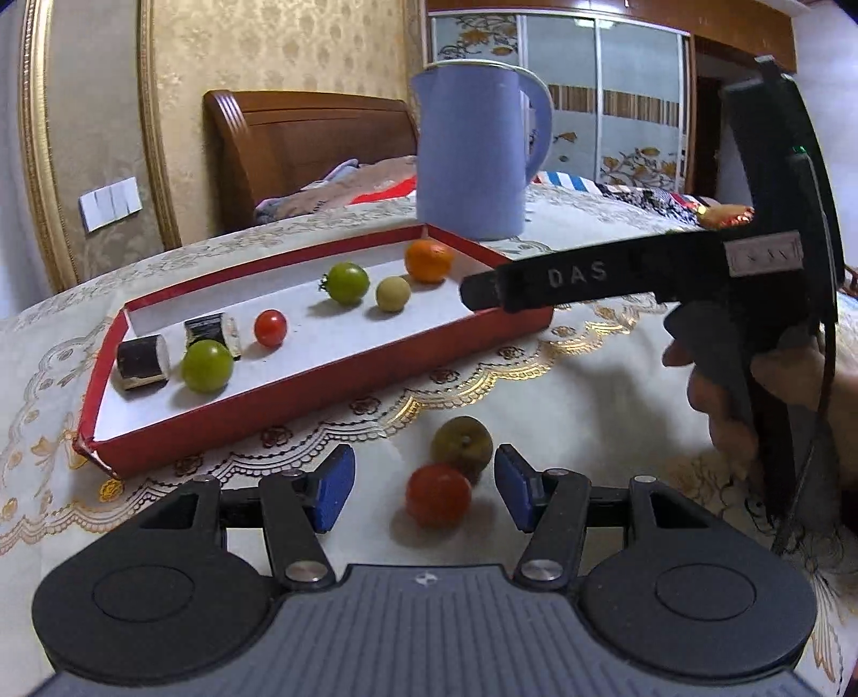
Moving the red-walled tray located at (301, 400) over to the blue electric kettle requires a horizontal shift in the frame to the right.
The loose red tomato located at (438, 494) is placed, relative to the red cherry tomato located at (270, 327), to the right in this shot.
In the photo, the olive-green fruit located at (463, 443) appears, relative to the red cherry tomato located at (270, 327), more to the right.
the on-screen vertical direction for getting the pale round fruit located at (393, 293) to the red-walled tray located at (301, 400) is down
